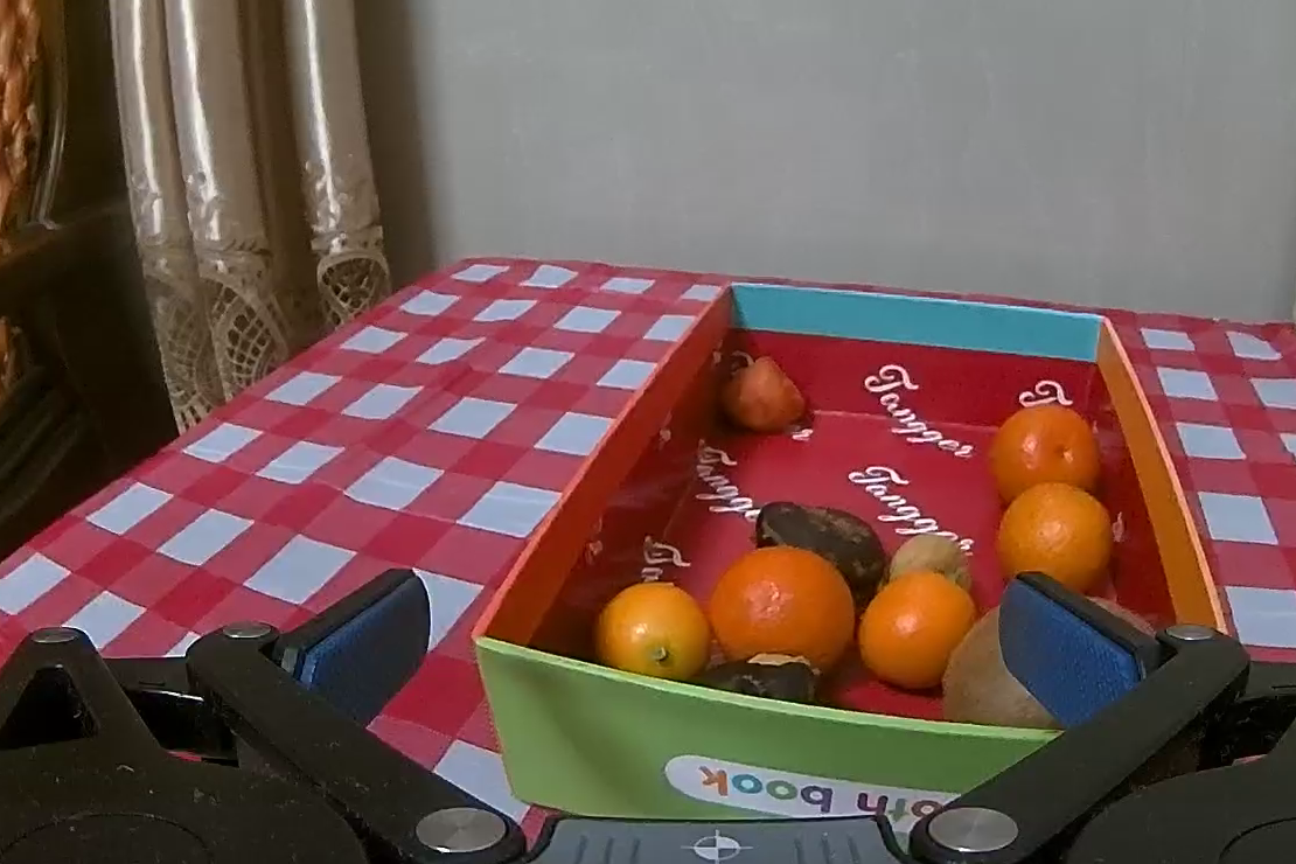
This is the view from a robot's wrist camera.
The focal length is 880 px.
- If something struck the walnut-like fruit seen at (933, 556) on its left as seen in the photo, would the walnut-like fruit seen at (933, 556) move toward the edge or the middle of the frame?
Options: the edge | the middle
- the edge
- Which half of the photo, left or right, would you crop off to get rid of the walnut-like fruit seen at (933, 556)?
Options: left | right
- right
